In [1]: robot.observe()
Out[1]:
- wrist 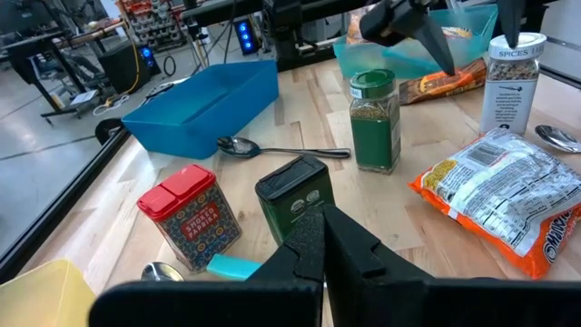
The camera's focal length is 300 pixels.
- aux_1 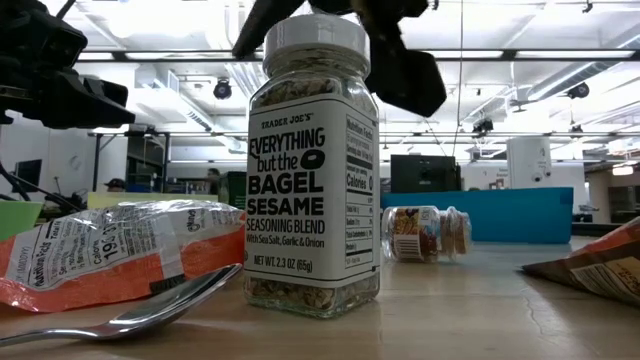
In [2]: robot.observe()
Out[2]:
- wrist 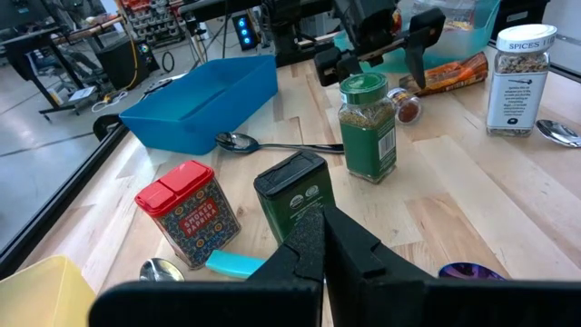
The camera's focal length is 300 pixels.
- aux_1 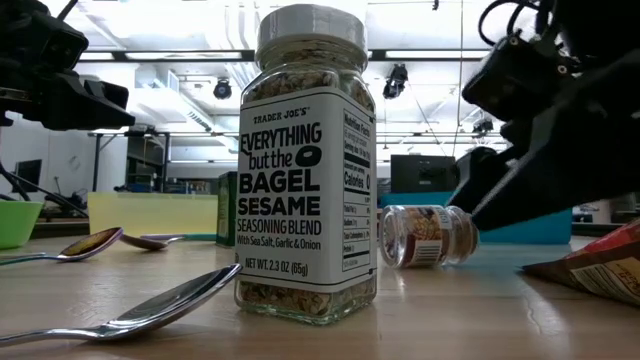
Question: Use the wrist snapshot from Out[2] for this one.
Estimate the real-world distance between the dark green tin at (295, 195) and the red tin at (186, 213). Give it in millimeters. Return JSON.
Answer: {"answer_mm": 100}

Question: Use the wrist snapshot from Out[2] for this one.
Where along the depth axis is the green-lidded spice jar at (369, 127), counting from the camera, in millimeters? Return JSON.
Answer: {"answer_mm": 274}

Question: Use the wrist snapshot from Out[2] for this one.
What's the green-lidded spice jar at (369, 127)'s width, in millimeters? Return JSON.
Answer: {"answer_mm": 54}

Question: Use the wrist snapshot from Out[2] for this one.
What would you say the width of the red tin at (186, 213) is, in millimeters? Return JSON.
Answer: {"answer_mm": 63}

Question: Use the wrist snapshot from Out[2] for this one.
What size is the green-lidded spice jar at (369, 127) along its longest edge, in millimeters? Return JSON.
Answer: {"answer_mm": 111}

